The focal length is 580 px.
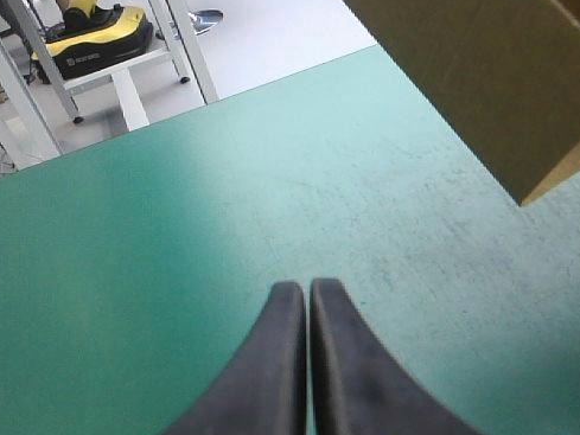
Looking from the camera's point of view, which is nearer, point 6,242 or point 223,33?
point 6,242

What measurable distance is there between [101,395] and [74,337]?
2.84 inches

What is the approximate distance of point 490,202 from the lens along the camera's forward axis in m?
0.471

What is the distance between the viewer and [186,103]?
278.4 centimetres

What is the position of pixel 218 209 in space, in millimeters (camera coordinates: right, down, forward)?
(-68, -8, 559)

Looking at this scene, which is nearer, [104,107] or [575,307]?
[575,307]

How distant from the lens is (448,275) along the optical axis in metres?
0.422

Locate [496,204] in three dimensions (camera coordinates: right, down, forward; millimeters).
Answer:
(164, -11, 467)

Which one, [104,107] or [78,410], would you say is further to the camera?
[104,107]

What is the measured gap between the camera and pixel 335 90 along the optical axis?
69.5cm

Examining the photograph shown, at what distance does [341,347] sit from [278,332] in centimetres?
1.1

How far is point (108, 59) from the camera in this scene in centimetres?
326.3

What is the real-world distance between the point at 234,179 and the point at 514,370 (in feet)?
1.087

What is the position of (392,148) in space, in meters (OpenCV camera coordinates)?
(0.099, -0.067, 0.566)

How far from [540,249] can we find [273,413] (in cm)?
38.8

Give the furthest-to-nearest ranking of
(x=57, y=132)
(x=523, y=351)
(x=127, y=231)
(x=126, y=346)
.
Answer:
(x=57, y=132)
(x=127, y=231)
(x=126, y=346)
(x=523, y=351)

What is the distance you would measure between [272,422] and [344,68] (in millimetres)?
705

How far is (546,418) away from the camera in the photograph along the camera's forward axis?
1.067 ft

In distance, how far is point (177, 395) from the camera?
40.2cm

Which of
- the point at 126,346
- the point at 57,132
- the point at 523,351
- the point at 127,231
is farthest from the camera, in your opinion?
the point at 57,132

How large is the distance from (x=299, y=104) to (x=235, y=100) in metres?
0.099

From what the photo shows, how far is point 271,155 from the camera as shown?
613mm

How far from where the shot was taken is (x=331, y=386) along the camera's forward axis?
0.269 ft
